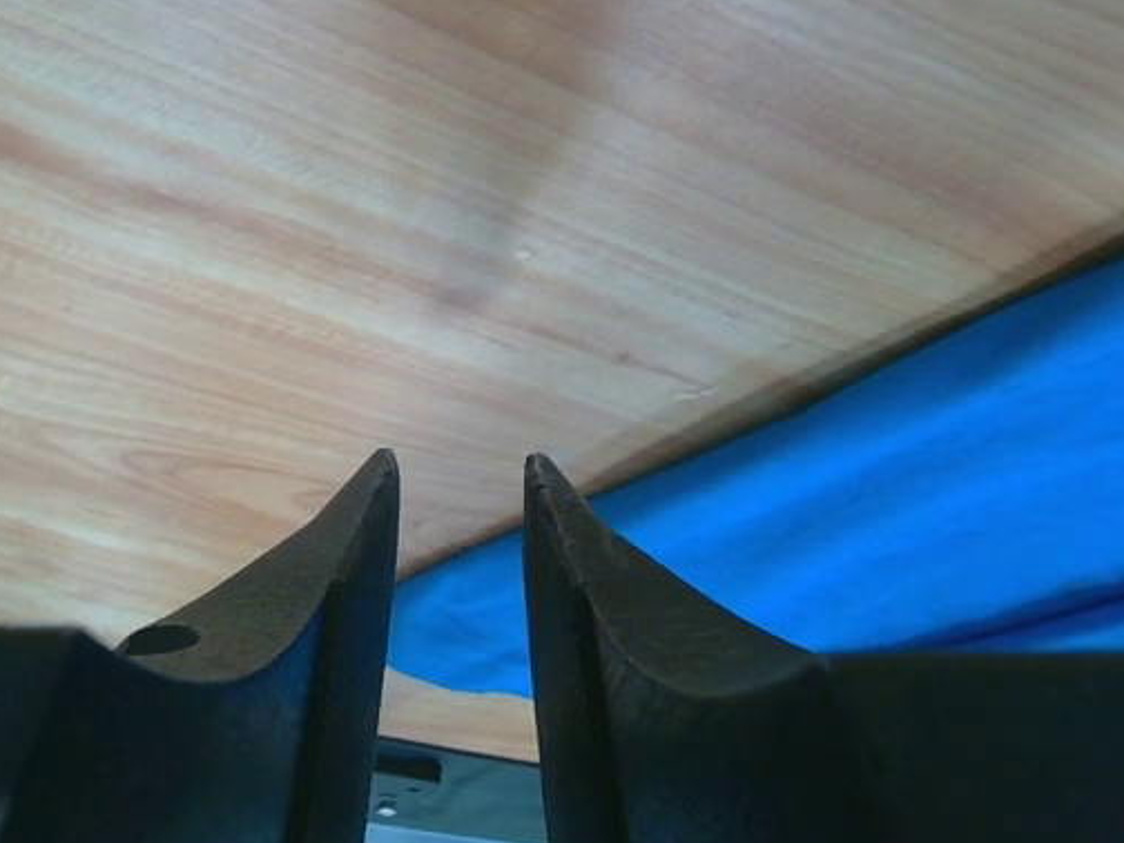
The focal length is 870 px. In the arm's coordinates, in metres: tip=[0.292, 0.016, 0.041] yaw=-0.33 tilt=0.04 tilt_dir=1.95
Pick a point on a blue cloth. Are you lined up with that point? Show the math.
Blue cloth: at (969, 500)
Going straight down, the gripper lands at: (464, 337)
Offset right in the picture ≈ 0.117 m
Offset up in the picture ≈ -0.046 m
Picture right, in the arm's axes = (cos(yaw), sin(yaw)) = (cos(-0.33), sin(-0.33)) = (0.946, -0.324)
Picture up, in the arm's axes = (-sin(yaw), cos(yaw)) = (0.324, 0.946)
Move = offset right × picture right + offset up × picture up = 0.117 × (0.946, -0.324) + (-0.046) × (0.324, 0.946) = (0.096, -0.081) m
Target = tip + move = (0.292, 0.016) + (0.096, -0.081) = (0.388, -0.065) m
Length of the move = √(0.096² + (-0.081)²) = 0.126 m
Lined up (within 0.02 m)? 0.126 ≥ 0.02, so no
